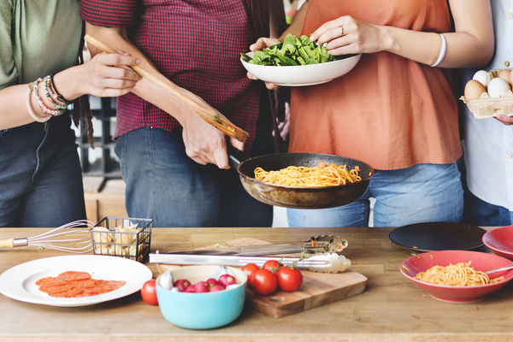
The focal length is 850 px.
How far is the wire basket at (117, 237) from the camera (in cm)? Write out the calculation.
Opposite edges: (90, 239), (151, 240)
Actual size ≈ 13.2 cm
Size in pixels = √((151 - 90)² + (240 - 239)²) = 61 px
Depth = focal length × actual size / size in pixels = 850 × 13.2 / 61 = 183.9 cm
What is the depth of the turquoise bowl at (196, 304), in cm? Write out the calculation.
Opposite edges: (156, 295), (246, 295)
Actual size ≈ 15.8 cm
Size in pixels = 246 - 156 = 90 px
Depth = focal length × actual size / size in pixels = 850 × 15.8 / 90 = 149.2 cm
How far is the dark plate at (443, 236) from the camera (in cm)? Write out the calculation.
Opposite edges: (388, 236), (483, 236)
Actual size ≈ 22.5 cm
Size in pixels = 483 - 388 = 95 px
Depth = focal length × actual size / size in pixels = 850 × 22.5 / 95 = 201.3 cm
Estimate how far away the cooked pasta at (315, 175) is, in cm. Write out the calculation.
Opposite edges: (254, 179), (360, 171)
Actual size ≈ 23.7 cm
Size in pixels = √((360 - 254)² + (179 - 171)²) = 106 px
Depth = focal length × actual size / size in pixels = 850 × 23.7 / 106 = 190.0 cm
